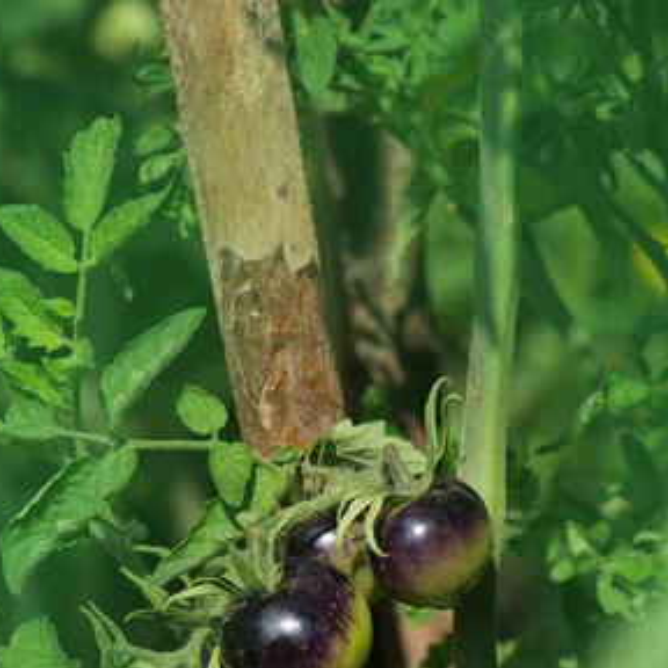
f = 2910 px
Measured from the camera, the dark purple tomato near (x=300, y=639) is 84.7 cm away.
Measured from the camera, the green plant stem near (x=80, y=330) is 89.7 cm away.
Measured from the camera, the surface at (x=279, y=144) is 90.7 cm away.
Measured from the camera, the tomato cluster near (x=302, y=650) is 84.8 cm away.
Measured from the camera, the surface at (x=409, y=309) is 110.9 cm away.
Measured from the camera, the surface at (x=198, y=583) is 87.5 cm away.
